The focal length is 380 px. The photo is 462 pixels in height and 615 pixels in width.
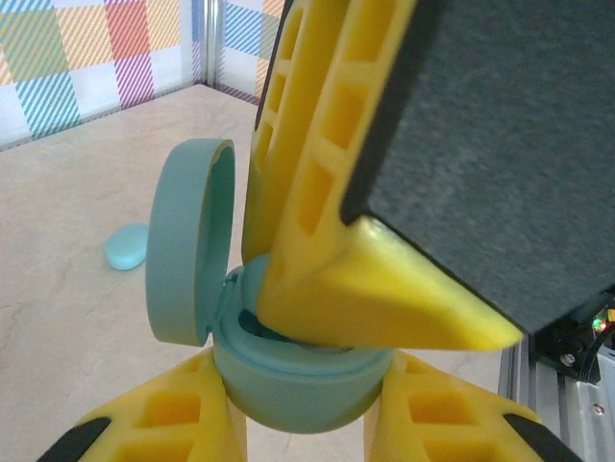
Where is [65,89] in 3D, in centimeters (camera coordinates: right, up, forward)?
(-38.3, 23.2, 60.4)

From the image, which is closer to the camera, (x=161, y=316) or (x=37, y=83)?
(x=161, y=316)

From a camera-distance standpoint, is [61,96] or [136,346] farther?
[61,96]

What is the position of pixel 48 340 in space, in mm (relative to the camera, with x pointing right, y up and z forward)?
(-228, -97, 336)

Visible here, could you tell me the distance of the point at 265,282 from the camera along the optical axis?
0.220 feet

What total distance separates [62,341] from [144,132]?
412 mm

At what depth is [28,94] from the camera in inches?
21.92

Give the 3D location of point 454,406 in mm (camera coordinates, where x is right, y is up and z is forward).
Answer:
(27, -30, 65)

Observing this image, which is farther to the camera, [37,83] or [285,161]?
[37,83]

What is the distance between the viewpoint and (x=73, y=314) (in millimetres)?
360

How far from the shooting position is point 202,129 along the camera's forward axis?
0.69 metres

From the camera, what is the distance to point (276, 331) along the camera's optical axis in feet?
0.22

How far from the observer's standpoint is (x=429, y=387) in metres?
0.07

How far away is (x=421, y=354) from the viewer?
0.39m

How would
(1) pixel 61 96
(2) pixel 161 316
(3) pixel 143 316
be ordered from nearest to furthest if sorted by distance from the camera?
1. (2) pixel 161 316
2. (3) pixel 143 316
3. (1) pixel 61 96

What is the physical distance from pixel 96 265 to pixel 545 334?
1.673ft

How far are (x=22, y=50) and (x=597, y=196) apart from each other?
696 mm

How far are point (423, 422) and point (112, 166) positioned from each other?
0.59 metres

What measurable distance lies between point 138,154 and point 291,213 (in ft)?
1.97

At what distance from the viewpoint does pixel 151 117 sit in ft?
2.26

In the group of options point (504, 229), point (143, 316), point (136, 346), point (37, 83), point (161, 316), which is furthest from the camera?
point (37, 83)

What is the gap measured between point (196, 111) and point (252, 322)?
74.2 cm

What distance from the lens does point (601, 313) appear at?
447 millimetres
